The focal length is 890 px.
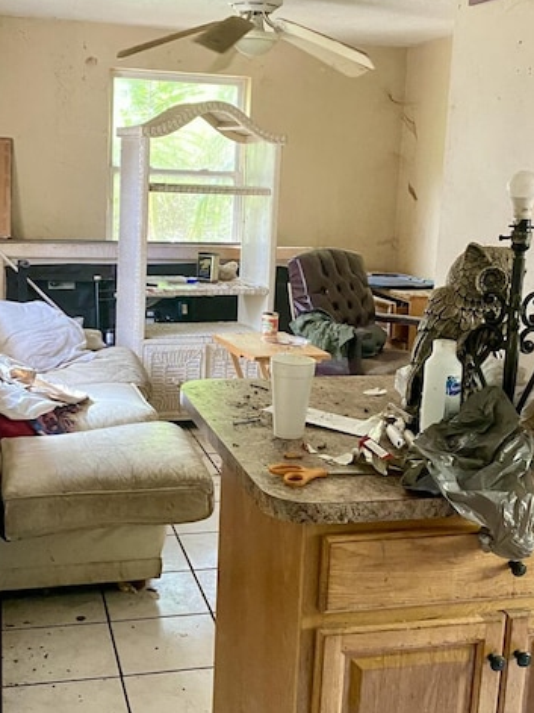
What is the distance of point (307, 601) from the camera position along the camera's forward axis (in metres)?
1.55

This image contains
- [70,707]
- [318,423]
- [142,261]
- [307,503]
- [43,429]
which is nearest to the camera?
[307,503]

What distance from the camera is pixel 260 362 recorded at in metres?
4.41

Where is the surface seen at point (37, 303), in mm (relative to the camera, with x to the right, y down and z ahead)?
(-1285, -297, 4935)

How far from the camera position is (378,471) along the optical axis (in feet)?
5.31

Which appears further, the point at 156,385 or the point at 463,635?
the point at 156,385

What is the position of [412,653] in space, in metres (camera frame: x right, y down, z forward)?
(0.26, 0.53, 1.62)

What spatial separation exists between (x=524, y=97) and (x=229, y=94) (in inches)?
161

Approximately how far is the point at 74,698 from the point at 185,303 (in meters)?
3.32

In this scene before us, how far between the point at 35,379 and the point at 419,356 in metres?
2.43

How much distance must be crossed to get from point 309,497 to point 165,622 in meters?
1.61

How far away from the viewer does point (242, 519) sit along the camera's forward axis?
6.25 ft

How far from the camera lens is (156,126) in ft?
15.6

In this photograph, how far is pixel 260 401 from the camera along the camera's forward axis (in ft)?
6.67

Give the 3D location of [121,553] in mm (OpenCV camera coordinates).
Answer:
(-490, 661, 3015)

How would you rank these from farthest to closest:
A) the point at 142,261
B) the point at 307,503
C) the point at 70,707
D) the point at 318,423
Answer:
the point at 142,261
the point at 70,707
the point at 318,423
the point at 307,503

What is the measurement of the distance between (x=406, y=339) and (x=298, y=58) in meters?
2.04

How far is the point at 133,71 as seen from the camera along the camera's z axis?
572cm

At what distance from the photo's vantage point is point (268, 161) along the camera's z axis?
5184mm

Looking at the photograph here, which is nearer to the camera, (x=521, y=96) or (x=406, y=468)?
(x=406, y=468)

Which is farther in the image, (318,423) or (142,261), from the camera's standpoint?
(142,261)

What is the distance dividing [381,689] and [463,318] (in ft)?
2.27

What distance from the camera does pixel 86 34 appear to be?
557 cm
